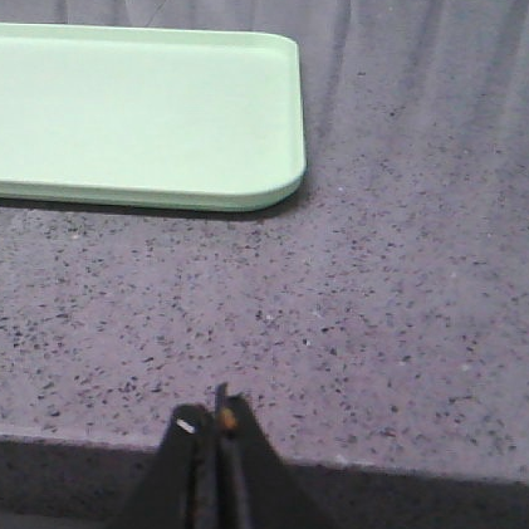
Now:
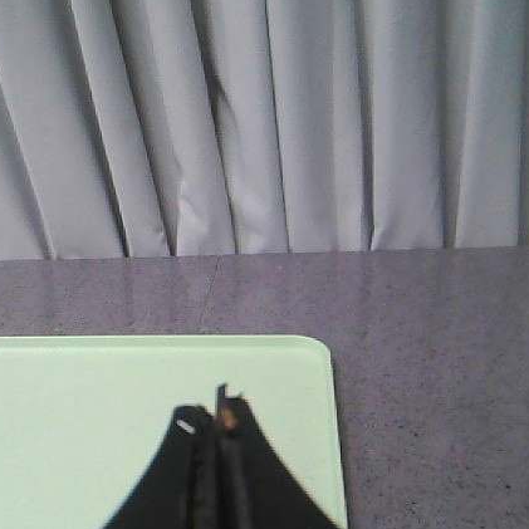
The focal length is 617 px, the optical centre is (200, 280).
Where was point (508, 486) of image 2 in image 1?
[497, 151]
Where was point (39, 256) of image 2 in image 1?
out of view
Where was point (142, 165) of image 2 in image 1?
out of view
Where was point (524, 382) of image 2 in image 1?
[519, 83]
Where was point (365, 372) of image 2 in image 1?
[336, 71]
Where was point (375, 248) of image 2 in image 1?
out of view
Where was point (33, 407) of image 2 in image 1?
out of view
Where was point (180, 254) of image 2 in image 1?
out of view
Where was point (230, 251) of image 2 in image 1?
out of view
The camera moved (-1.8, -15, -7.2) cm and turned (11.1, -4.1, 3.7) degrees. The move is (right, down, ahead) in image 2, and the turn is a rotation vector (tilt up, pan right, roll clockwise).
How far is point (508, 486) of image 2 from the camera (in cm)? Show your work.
Match in image 1: (497, 151)
Lens distortion: small
Without the rotation = (497, 151) rotated by (-11.1, 4.1, -3.7) degrees = (540, 249)
Disparity in y = 249 - 486 = -237 px
Pixels from centre = 249 - 280 = -31 px
Depth = (focal length × move down - pixels from centre × move ahead) / disparity = (617 × (-15) - (-31) × (-7.2)) / (-237) = (-9255 - 223.2) / (-237) = -9478.2 / (-237) = 40.0 cm
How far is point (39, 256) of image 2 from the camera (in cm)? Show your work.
Match in image 1: out of view, so can't triangulate
Estimated depth ≈ 86.2 cm
